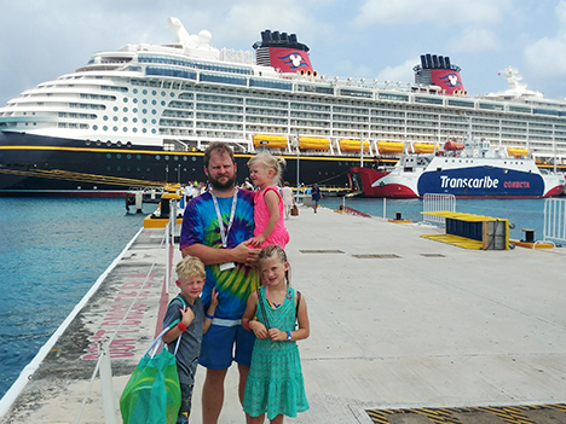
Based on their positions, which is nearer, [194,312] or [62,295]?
[194,312]

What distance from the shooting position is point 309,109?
55.7 meters

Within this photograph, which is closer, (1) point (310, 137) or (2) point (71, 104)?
(2) point (71, 104)

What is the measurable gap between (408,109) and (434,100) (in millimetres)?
3714

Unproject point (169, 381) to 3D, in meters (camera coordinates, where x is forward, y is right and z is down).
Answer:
(2.51, -0.52, 0.78)

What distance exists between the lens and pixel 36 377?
4.01 metres

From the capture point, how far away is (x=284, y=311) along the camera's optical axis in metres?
2.81

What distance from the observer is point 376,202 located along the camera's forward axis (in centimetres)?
4776

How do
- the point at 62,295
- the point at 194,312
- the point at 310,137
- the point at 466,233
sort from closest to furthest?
1. the point at 194,312
2. the point at 62,295
3. the point at 466,233
4. the point at 310,137

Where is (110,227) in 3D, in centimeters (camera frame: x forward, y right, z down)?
(2353, -751, 68)

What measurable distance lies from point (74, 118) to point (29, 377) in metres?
42.0

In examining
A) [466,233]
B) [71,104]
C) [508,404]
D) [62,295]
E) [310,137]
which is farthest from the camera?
[310,137]

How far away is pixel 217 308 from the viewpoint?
9.48 feet

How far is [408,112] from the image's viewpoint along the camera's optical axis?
61.8 metres

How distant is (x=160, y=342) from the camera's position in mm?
2639

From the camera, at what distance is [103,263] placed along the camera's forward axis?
1424cm

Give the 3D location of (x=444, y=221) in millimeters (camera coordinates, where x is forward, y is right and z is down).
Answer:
(15962, 4604, 270)

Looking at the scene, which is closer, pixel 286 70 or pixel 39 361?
pixel 39 361

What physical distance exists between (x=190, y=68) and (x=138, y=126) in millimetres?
7607

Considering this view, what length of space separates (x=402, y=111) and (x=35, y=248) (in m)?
50.4

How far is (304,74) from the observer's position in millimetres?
58605

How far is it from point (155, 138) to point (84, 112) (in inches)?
236

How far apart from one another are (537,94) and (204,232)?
256 ft
